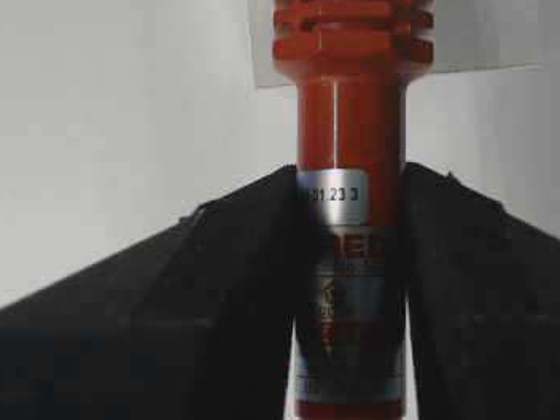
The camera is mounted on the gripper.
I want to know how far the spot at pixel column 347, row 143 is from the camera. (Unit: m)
0.150 meters

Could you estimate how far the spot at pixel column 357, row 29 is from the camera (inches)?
5.8 inches

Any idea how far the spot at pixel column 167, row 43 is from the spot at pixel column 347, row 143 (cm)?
7.5 centimeters

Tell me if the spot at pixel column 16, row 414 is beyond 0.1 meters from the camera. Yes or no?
no

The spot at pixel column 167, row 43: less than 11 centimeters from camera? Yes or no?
no

